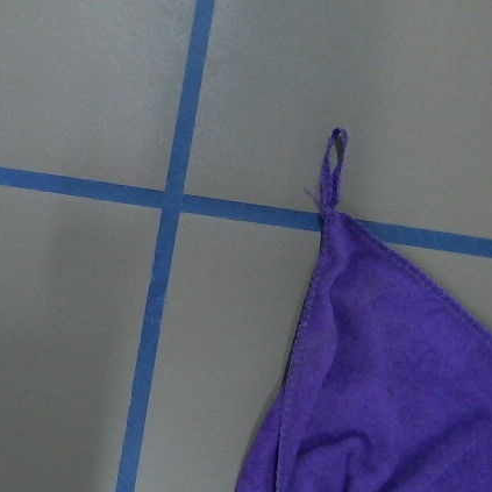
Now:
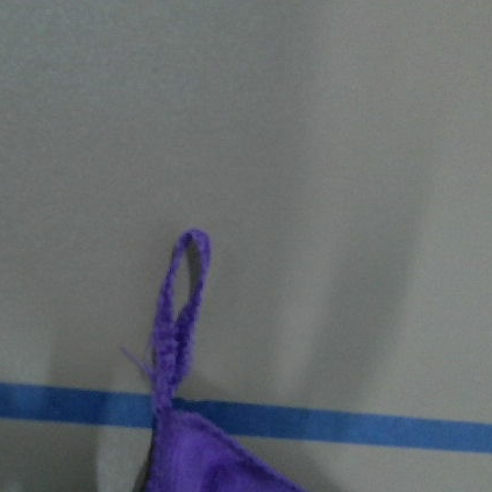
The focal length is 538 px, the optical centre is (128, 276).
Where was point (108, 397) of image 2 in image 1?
[297, 213]
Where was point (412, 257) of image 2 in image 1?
[458, 145]
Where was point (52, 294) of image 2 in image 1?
[271, 161]
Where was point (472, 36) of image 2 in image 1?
[475, 38]
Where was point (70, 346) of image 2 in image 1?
[279, 186]
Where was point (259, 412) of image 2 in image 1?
[379, 226]
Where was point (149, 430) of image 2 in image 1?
[319, 232]
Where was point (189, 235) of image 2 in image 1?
[337, 129]
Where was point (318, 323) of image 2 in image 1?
[408, 179]
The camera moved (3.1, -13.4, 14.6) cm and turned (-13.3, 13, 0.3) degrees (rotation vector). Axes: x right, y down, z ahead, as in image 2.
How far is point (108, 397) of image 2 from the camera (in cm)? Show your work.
Same point in image 1: (297, 213)
Lens distortion: small
Corrected for the turn = (297, 213) rotated by (13.3, -13, -0.3) degrees = (174, 85)
Disparity in y = 85 − 397 = -312 px
Pixels from centre = 85 − 276 = -191 px
Depth = (focal length × move down − pixels from centre × move ahead) / disparity = (538 × (-13.4) − (-191) × 14.6) / (-312) = (-7209.2 − (-2788.6)) / (-312) = -4420.6 / (-312) = 14.2 cm
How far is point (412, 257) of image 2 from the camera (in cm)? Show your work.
Same point in image 1: (458, 145)
Lens distortion: small
Corrected for the turn = (458, 145) rotated by (13.3, -13, -0.3) degrees = (326, 23)
Disparity in y = 23 − 257 = -234 px
Pixels from centre = 23 − 276 = -253 px
Depth = (focal length × move down − pixels from centre × move ahead) / disparity = (538 × (-13.4) − (-253) × 14.6) / (-234) = (-7209.2 − (-3693.8)) / (-234) = -3515.4 / (-234) = 15.0 cm
